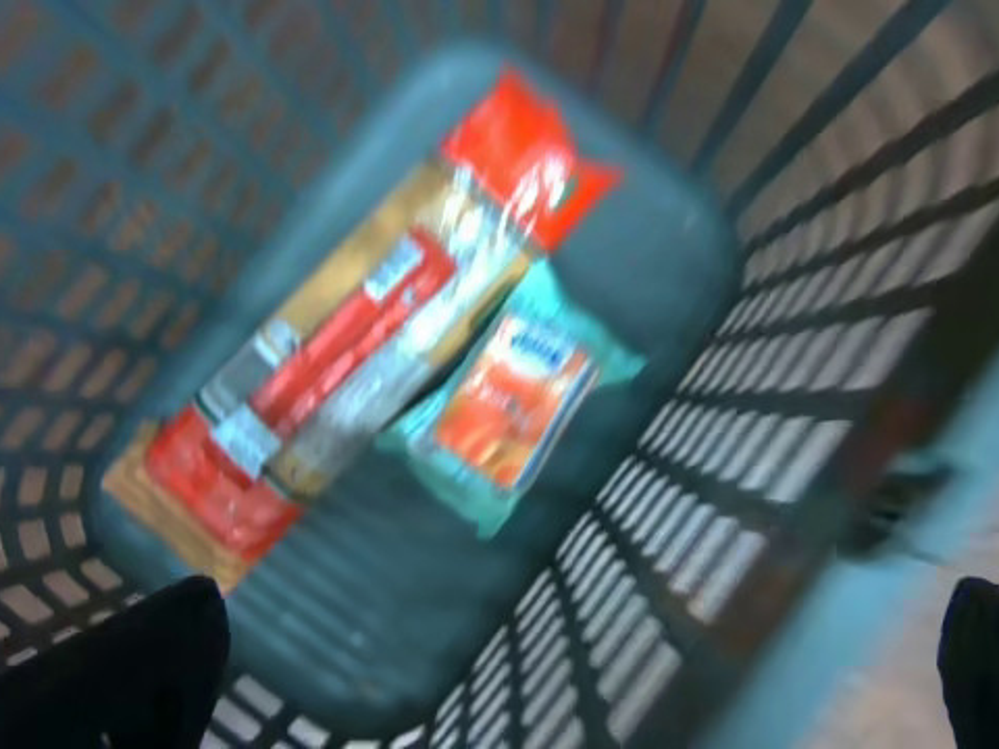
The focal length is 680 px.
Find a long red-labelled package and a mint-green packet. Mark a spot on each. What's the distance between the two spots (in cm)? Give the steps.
Long red-labelled package: pixel (442, 246), depth ≈ 35.1 cm
Mint-green packet: pixel (483, 502), depth ≈ 35.9 cm
Gap across the image ≈ 13.6 cm
Depth gap = 35.9 - 35.1 = 0.8 cm
Total distance = √(gap across the image² + depth gap²) = √(13.6² + 0.8²) = 13.6 cm
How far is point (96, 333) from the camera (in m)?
0.31
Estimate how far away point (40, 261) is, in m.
0.26
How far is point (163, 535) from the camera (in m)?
0.36
